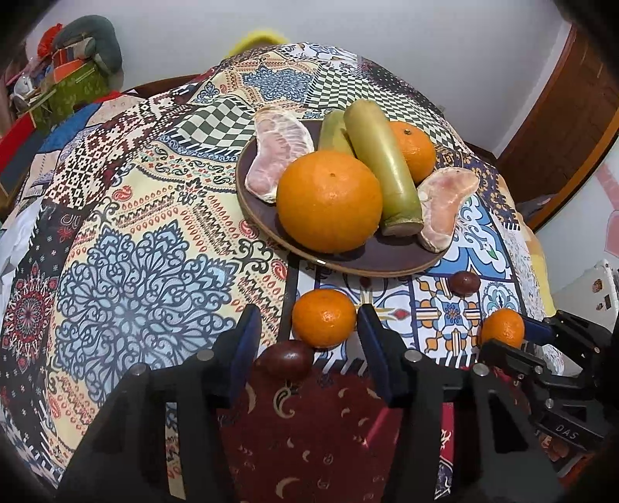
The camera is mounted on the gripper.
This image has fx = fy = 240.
[INFO] farthest of the dark plate at (371, 263) and the dark brown fruit at (284, 358): dark plate
[INFO] the small tangerine at (324, 317) depth value (centimeters): 11.2
[INFO] the spot at pixel (168, 106) depth estimate (centimeters): 23.3
[INFO] more distant of the spot at pixel (206, 164) / the spot at pixel (328, 344): spot at pixel (206, 164)
[INFO] depth at the spot at pixel (395, 139) (centimeters): 16.1
[INFO] camera-to-spot at pixel (464, 187) distance (centimeters): 17.5
[INFO] the spot at pixel (188, 72) depth from viewpoint (centimeters): 95.1
[INFO] the dark plate at (371, 263)–the dark brown fruit at (284, 358) distance (centimeters): 7.8
